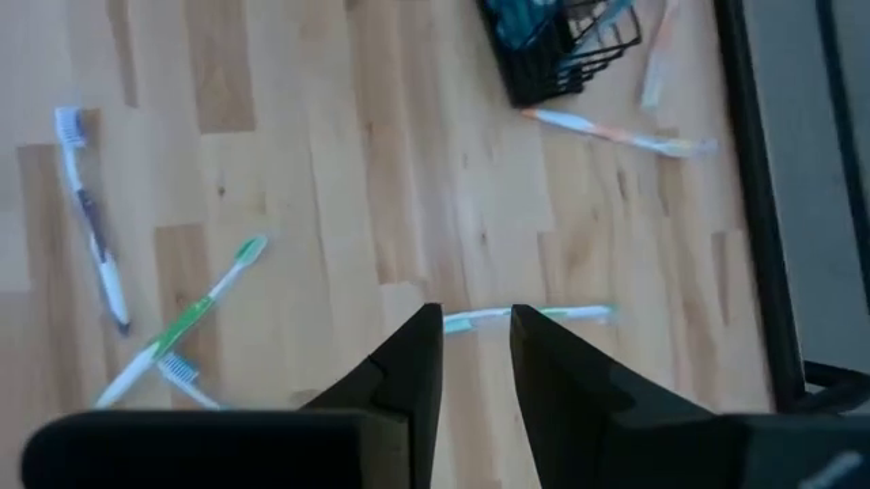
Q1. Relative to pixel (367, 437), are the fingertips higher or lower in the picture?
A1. Higher.

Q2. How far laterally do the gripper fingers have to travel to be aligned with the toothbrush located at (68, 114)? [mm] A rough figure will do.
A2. Left by 294 millimetres.

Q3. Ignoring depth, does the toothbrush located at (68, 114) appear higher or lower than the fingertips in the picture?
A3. Higher.

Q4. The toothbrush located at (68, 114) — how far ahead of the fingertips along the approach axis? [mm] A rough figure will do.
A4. 255 millimetres.

